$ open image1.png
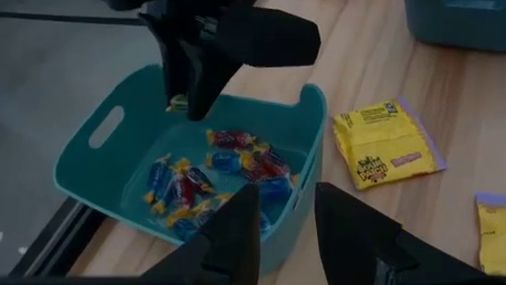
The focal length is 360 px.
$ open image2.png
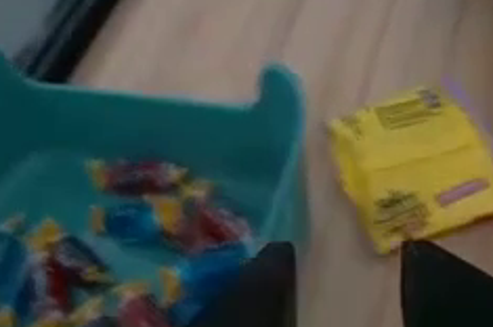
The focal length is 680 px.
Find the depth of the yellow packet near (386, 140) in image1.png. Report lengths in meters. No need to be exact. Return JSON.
{"answer_m": 0.30}
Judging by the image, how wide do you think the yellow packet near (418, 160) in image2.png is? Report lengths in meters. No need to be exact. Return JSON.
{"answer_m": 0.07}
